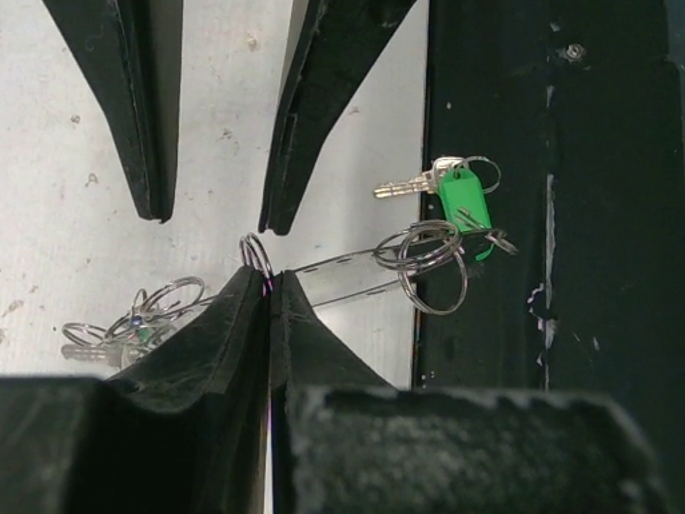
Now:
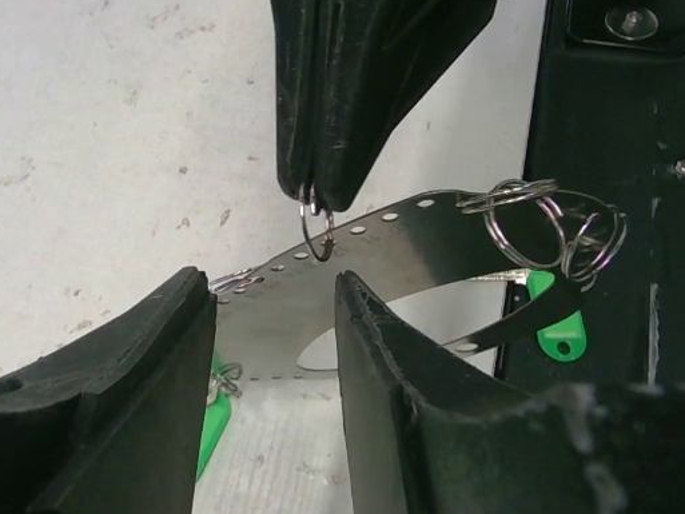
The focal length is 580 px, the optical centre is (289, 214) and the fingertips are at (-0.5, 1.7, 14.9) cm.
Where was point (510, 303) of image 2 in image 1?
[424, 212]
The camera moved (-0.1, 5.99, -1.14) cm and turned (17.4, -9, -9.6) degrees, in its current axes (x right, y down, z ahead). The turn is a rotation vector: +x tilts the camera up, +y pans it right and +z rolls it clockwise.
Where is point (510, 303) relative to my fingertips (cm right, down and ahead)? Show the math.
In image 1: (424, 212)
Lens distortion: small
With the camera's turn undone = (424, 212) rotated by (-17.4, 9, 9.6) degrees = (518, 432)
Disparity in y = 432 - 303 = 129 px
Pixels from centre = 432 - 214 = 218 px
Depth = (focal length * move down - pixels from centre * move ahead) / disparity = (580 * 5.99 - 218 * (-1.14)) / 129 = (3474.2 - (-248.52)) / 129 = 3722.72 / 129 = 28.9 cm
Right of the camera ≈ 11.1 cm
Down from the camera ≈ 4.5 cm
Offset = (right, down, depth) - fingertips = (11.1, 4.5, 28.9) - (-0.5, 1.7, 14.9) = (11.6, 2.8, 14.0) cm
Would closing now pinch that exact spot? no
